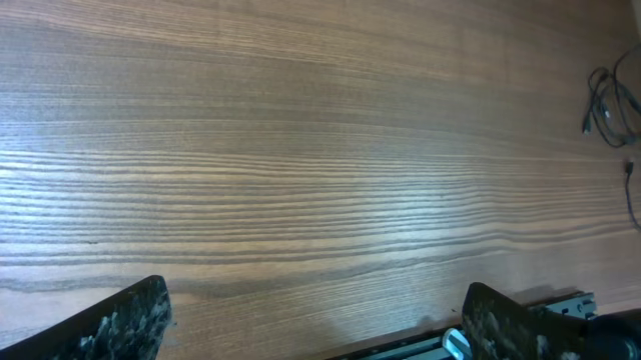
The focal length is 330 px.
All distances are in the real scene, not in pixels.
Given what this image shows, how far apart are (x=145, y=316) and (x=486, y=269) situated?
0.48m

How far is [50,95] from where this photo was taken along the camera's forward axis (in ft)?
0.97

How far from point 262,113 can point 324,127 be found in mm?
76

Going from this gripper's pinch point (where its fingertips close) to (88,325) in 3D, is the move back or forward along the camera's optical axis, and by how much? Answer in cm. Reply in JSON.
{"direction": "back", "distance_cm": 3.1}

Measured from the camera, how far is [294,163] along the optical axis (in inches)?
14.87

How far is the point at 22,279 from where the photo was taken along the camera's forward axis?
0.27 m

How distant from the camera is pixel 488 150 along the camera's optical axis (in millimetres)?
503

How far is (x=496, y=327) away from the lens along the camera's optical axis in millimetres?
80

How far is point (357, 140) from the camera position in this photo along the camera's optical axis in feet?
1.36

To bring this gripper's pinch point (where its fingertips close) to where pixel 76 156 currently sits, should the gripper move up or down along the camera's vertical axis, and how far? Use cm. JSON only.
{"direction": "up", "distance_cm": 5.6}

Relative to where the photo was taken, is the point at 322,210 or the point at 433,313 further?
the point at 433,313

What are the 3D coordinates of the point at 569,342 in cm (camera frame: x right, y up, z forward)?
(4.7, -3.1, 6.1)

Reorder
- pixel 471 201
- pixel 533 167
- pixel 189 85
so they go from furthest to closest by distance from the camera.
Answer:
pixel 533 167
pixel 471 201
pixel 189 85

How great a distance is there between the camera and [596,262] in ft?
1.85

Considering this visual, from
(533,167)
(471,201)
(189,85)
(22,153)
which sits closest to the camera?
(22,153)

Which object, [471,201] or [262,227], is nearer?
[262,227]

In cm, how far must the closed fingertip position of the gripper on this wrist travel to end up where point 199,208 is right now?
26.6

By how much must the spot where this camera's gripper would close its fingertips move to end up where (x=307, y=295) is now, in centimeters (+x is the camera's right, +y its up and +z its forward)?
(-1.4, -9.3, 26.4)

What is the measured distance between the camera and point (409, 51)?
0.47m

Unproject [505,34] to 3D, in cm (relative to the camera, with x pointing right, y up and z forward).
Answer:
(32.3, 25.8, 56.4)

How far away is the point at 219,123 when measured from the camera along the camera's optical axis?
1.153 ft

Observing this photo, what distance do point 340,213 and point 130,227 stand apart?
0.22m

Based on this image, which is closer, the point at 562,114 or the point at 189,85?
the point at 189,85

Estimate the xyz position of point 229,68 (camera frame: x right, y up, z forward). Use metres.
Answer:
(-0.103, 0.127, 0.365)

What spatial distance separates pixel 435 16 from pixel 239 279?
47.6cm

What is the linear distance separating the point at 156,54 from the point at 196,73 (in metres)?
0.04

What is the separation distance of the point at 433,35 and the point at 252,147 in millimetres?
339
